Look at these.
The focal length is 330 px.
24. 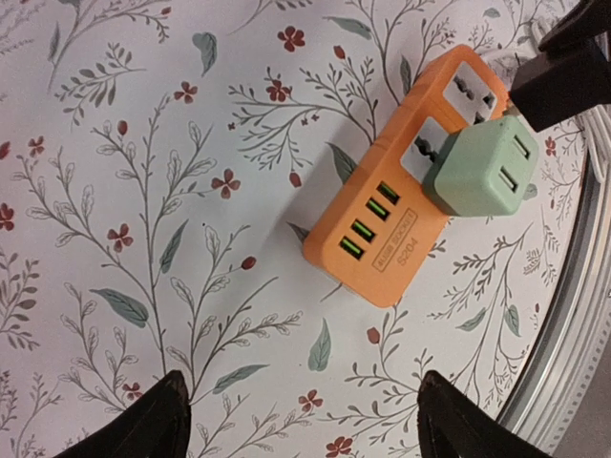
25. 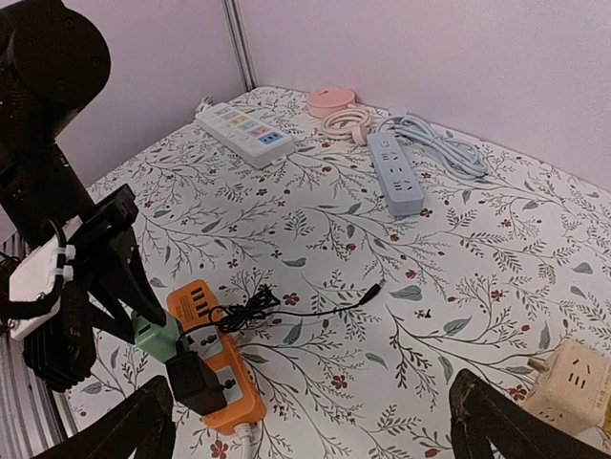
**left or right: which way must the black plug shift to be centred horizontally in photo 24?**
left

